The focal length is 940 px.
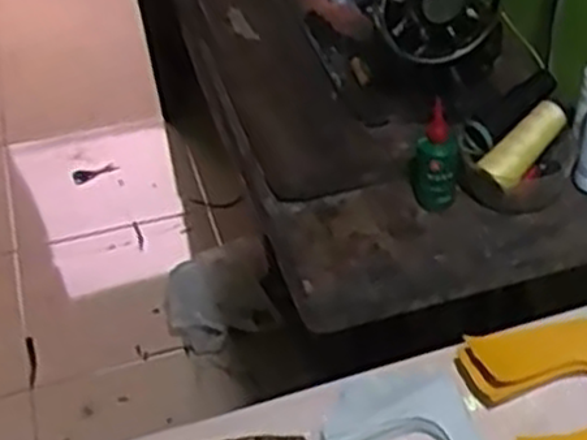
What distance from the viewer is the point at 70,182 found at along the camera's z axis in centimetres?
244.2

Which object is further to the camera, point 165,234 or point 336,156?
point 165,234

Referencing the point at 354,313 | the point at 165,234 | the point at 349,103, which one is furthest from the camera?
the point at 165,234

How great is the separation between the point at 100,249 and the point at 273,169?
1263mm

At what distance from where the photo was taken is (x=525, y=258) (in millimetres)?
915

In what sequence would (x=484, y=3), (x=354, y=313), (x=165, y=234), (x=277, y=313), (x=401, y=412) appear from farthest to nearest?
(x=165, y=234) > (x=277, y=313) > (x=484, y=3) > (x=354, y=313) > (x=401, y=412)

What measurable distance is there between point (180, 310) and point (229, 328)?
0.334ft

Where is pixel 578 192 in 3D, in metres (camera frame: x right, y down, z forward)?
(0.304, -0.031, 0.973)

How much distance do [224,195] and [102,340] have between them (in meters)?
0.482

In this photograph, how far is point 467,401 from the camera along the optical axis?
75.4 cm

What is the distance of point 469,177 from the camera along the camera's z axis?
3.135ft

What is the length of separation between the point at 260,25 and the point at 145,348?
0.875m

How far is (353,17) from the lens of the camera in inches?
48.85

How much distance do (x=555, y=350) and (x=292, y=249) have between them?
28.3 cm

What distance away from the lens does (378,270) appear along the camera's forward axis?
0.924 metres

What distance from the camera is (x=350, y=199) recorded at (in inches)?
38.67

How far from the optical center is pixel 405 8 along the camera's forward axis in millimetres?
970

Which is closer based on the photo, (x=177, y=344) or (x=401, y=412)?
(x=401, y=412)

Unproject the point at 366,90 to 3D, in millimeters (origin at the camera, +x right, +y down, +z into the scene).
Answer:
(85, -148, 1081)

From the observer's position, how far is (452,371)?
0.769m

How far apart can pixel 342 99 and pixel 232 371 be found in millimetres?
921

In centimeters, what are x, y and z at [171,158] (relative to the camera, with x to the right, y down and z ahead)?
(-29.0, -14.9, 237.2)

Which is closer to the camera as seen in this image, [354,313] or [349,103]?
[354,313]
